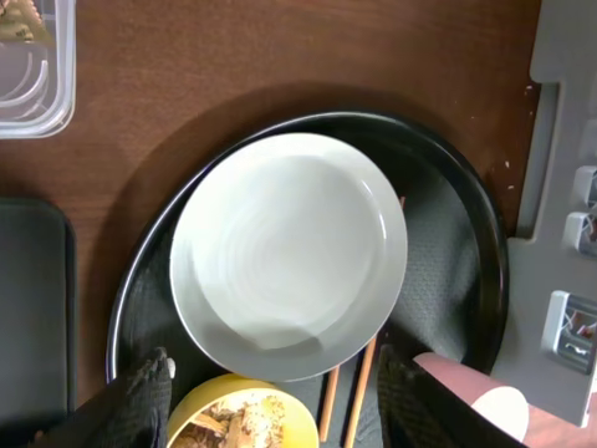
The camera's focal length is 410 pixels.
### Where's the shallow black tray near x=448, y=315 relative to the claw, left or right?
right

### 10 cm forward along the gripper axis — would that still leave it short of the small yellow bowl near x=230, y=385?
Yes.

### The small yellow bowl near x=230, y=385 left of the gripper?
Yes.

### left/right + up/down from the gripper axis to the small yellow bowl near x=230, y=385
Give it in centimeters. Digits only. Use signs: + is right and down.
[-3.4, 16.4]

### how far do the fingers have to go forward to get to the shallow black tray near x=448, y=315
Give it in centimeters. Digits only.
24.8

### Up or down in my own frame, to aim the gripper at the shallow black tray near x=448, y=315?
down

